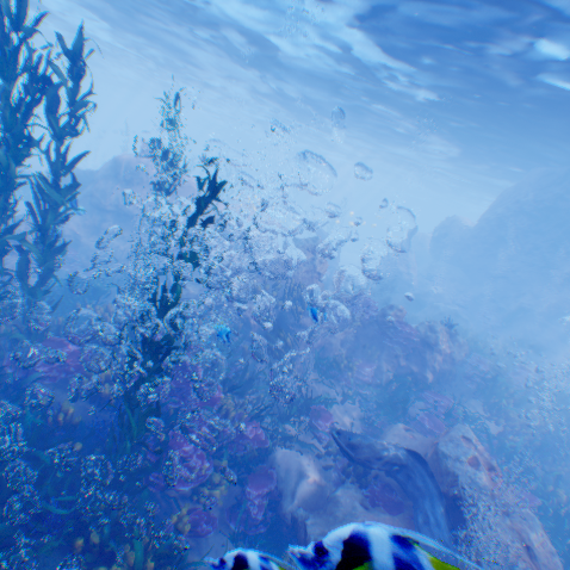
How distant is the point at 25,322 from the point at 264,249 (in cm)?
1314

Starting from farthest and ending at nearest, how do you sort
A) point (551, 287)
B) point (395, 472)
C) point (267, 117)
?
point (267, 117) → point (551, 287) → point (395, 472)

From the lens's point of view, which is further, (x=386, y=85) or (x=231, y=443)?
(x=386, y=85)

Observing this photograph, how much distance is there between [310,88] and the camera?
23870 millimetres

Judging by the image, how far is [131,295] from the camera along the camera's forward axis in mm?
9583

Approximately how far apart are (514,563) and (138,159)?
2063cm

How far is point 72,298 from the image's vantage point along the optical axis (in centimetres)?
1355

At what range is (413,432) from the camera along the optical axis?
11.1 meters

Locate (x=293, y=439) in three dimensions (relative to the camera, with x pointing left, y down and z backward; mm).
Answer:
(-252, 4211, -10708)

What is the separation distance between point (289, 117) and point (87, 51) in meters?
21.1

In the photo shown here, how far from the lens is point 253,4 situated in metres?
14.7

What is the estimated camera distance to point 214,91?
116 ft

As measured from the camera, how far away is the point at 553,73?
490 inches

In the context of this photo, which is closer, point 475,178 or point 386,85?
point 386,85

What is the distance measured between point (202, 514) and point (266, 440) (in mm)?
2515

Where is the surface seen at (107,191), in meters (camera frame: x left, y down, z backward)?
(8.96, -4.78, -19.22)

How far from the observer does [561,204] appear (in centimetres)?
2230

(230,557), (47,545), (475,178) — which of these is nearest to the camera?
(230,557)

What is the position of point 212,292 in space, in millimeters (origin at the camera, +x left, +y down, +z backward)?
(2725, 261, -14523)

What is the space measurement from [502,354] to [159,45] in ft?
94.6

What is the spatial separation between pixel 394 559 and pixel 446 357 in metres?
14.4

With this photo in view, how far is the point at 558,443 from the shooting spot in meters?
14.1

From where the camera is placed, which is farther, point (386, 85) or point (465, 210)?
point (465, 210)
